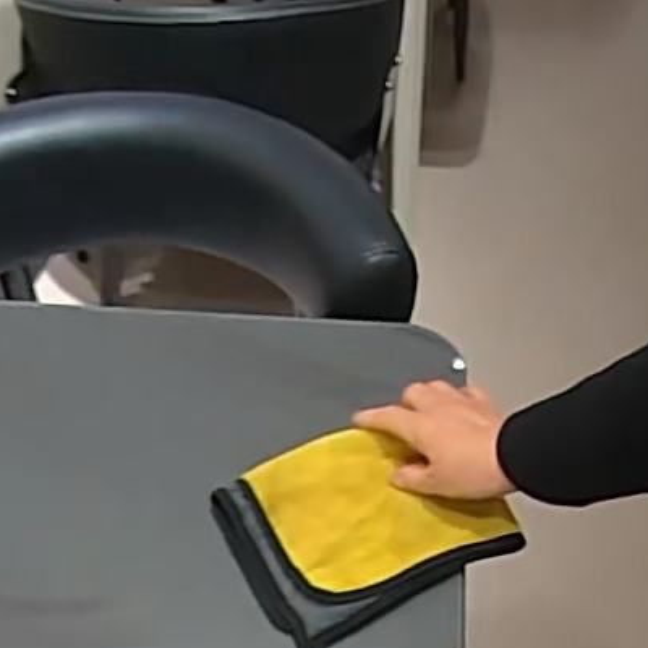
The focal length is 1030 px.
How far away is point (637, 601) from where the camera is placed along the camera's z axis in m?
1.15

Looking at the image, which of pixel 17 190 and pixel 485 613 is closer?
pixel 17 190

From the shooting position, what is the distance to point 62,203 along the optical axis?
1.00m

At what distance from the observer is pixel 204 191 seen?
1.00 metres

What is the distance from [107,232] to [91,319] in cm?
19.4

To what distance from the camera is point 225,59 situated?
50.22 inches

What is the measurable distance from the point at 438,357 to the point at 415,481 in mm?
150

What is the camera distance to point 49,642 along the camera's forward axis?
2.186ft

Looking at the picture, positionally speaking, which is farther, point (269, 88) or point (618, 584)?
point (269, 88)

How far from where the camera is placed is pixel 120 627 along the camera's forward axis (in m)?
0.68

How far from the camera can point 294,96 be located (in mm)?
1385

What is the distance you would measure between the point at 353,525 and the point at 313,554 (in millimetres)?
37

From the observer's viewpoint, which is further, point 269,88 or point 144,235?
point 269,88

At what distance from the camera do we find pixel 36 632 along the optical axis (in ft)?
2.20

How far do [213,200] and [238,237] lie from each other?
0.149 feet

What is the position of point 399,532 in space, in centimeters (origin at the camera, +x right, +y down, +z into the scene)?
(5.1, 14.2, 70.2)

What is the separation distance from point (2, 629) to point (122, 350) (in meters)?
0.25

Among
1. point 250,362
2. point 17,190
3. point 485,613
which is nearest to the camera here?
point 250,362

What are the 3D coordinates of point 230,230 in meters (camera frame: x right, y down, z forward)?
(-0.091, -0.092, 1.015)

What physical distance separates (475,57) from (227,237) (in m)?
1.54

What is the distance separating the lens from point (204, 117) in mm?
1009

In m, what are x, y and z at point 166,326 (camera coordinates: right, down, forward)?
(-0.129, 0.002, 0.851)

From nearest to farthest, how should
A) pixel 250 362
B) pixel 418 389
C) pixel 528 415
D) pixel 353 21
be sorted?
1. pixel 528 415
2. pixel 418 389
3. pixel 250 362
4. pixel 353 21
